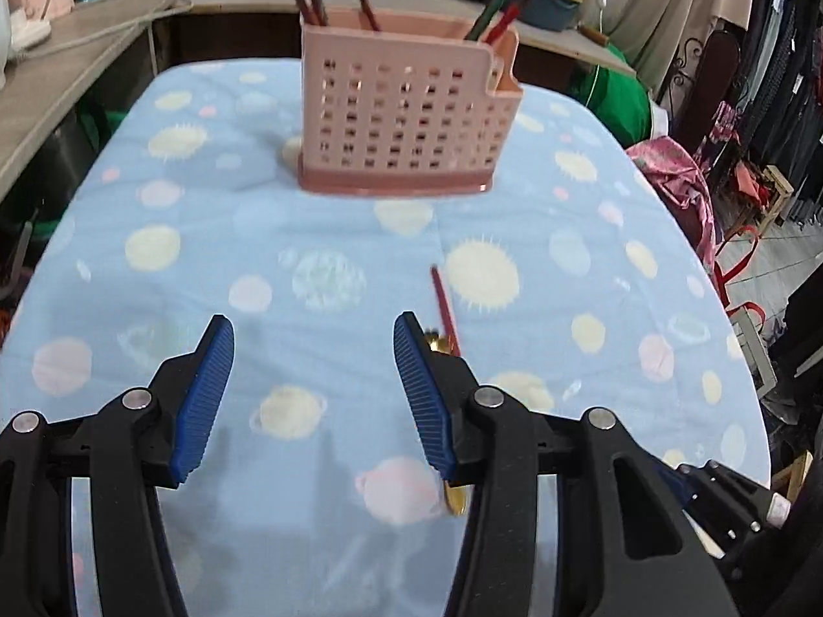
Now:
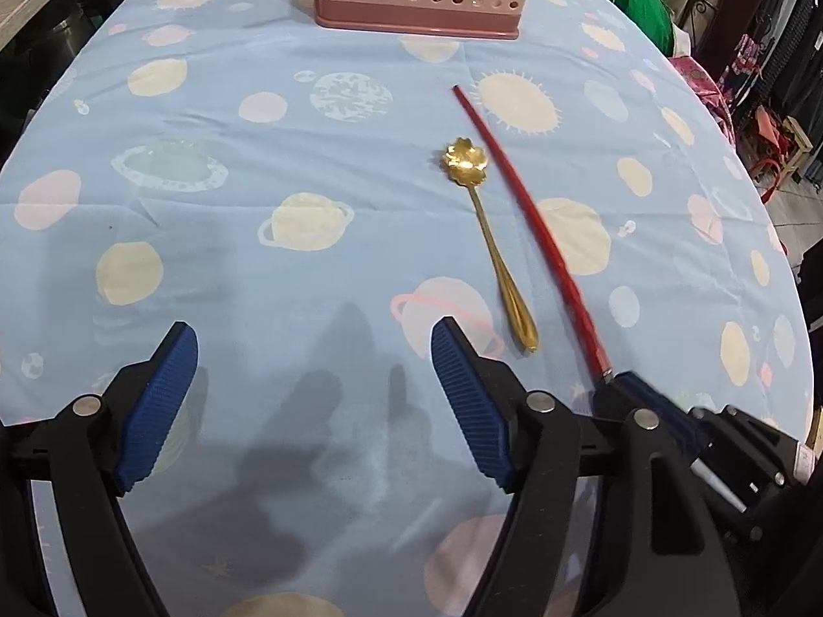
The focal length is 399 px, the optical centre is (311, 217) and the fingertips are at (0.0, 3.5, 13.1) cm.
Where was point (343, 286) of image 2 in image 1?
[316, 467]
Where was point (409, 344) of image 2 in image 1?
[368, 509]
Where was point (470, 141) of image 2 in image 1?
[437, 332]
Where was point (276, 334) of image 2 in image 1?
[265, 502]
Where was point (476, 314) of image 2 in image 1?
[425, 486]
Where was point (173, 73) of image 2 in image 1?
[166, 245]
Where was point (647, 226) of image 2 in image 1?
[593, 381]
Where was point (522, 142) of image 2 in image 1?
[482, 320]
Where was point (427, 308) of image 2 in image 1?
[385, 483]
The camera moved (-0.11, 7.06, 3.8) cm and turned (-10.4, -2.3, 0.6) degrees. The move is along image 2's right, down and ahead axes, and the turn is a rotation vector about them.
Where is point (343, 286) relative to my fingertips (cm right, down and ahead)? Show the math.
Match in image 1: (316, 467)
Lens distortion: too large to triangulate
Estimated depth ≈ 17.2 cm
Right of the camera = (x − centre x) × depth ÷ focal length = (343 − 311) × 17.2 ÷ 399 = 1.4 cm
Down from the camera = (y − centre y) × depth ÷ focal length = (286 − 217) × 17.2 ÷ 399 = 3.0 cm
From the fingertips = (right, down, depth) − fingertips = (1.4, 3.0, 17.2) − (0.0, 3.5, 13.1) = (1.4, -0.5, 4.1) cm
Between the fingers? no
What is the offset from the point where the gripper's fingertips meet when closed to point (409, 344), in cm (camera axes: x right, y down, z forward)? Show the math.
Match in image 1: (368, 509)
Lens distortion: too large to triangulate
Estimated depth ≈ 15.7 cm
Right of the camera ≈ 4.1 cm
Down from the camera ≈ 5.3 cm
From the fingertips = (right, down, depth) − fingertips = (4.1, 5.3, 15.7) − (0.0, 3.5, 13.1) = (4.1, 1.8, 2.6) cm
Between the fingers? no
